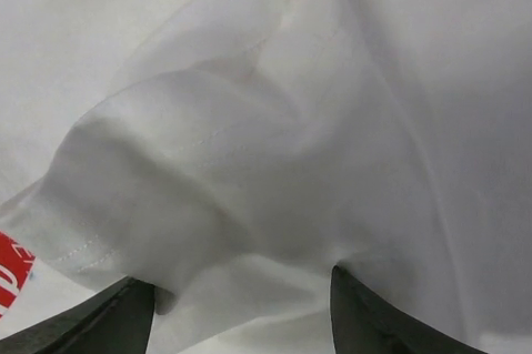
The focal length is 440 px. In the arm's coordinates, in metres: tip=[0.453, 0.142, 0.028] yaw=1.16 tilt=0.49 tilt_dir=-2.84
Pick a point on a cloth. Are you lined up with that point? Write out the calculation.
Cloth: pixel (214, 131)
Where the gripper would land: (249, 265)
Gap right in the picture ≈ -0.010 m
Gap up in the picture ≈ 0.048 m
Picture right, in the arm's axes = (cos(yaw), sin(yaw)) = (cos(1.16), sin(1.16)) = (0.399, 0.917)
Picture up, in the arm's axes = (-sin(yaw), cos(yaw)) = (-0.917, 0.399)
Move = gap right · picture right + gap up · picture up = -0.010 · (0.399, 0.917) + 0.048 · (-0.917, 0.399) = (-0.048, 0.010) m
Goal = tip + move = (0.453, 0.142) + (-0.048, 0.010) = (0.405, 0.152) m
Length of the move = √((-0.048)² + 0.010²) = 0.049 m
Lined up (within 0.02 m)? 0.049 ≥ 0.02, so no
